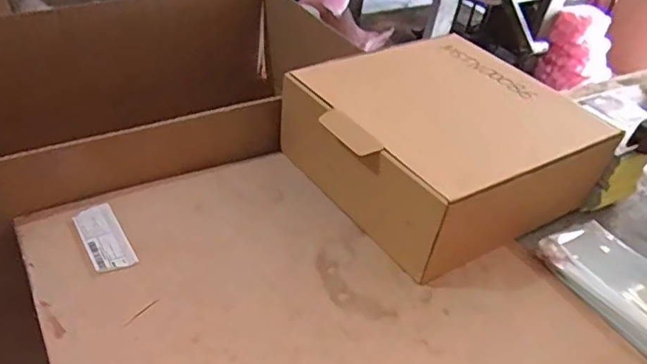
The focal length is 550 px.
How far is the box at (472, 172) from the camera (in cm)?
59.8
